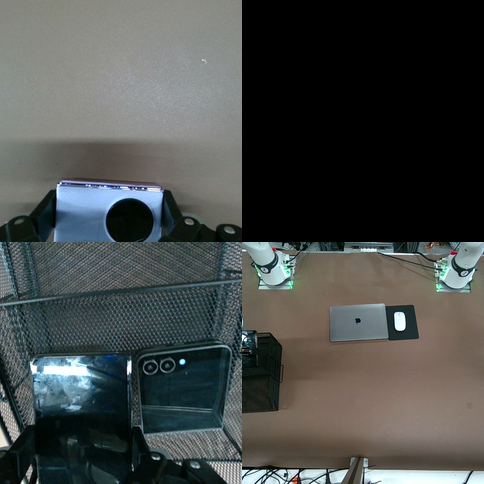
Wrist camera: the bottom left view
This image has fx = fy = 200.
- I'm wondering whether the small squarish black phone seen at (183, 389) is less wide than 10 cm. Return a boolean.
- True
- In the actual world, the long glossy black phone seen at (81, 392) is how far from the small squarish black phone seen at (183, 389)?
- Approx. 8.4 cm
